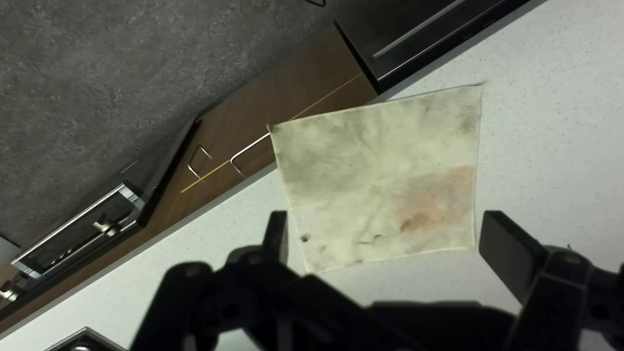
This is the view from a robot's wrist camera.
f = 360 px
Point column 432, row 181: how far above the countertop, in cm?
0.0 cm

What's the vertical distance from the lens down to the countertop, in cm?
45.5 cm

